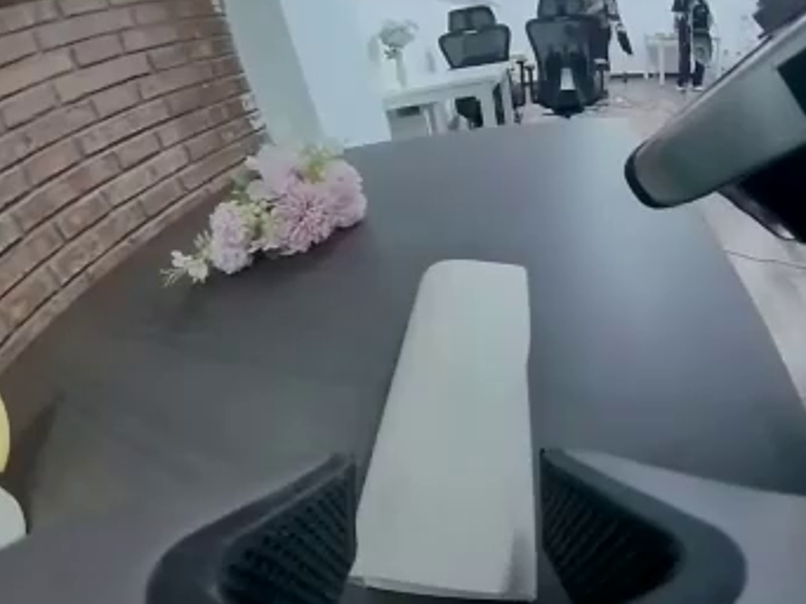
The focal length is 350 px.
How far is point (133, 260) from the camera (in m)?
0.46
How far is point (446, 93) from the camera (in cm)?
146.0
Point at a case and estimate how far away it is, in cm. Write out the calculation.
Pixel: (460, 390)
Endpoints: (378, 430), (531, 430)
Apparent size = 531 - 378 = 153 px
Physical size ≈ 5.9 cm
Depth = focal length * physical size / apparent size = 350 * 5.9 / 153 = 13.5 cm
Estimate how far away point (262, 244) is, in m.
0.31
